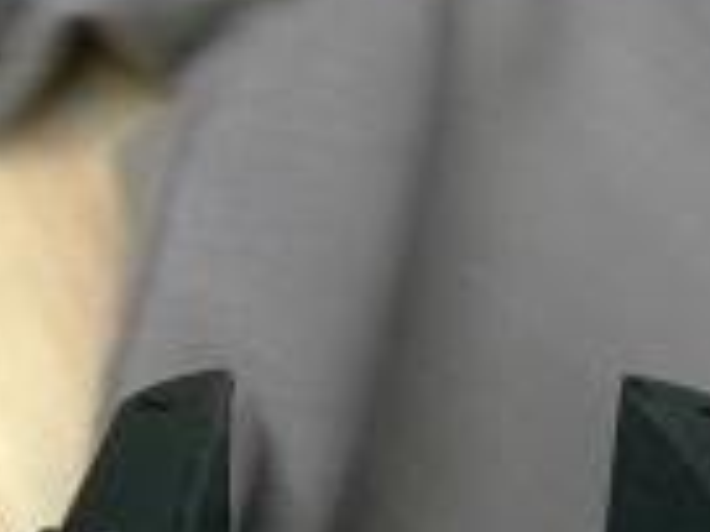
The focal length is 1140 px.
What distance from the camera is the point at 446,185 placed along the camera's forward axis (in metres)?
0.16

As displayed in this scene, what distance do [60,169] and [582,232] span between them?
0.07 metres

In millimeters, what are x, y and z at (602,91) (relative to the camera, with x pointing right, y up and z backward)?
(36, 25, -173)

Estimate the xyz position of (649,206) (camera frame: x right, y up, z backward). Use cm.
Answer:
(4.1, 0.8, -16.1)

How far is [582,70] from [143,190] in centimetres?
6.8

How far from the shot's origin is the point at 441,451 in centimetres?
12.8

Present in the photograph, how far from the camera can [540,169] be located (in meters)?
0.17

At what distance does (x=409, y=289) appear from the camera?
15.2 cm

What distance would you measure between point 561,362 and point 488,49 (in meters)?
0.05

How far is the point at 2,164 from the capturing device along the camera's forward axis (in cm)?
16.3

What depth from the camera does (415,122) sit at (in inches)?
6.45

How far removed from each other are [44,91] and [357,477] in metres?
0.08

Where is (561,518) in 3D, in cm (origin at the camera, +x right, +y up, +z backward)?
(2.2, -2.7, -12.0)

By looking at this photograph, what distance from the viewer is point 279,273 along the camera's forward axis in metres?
0.13

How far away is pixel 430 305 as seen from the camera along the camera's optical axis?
151 millimetres

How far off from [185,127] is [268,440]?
0.204 ft

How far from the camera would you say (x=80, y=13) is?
171 mm
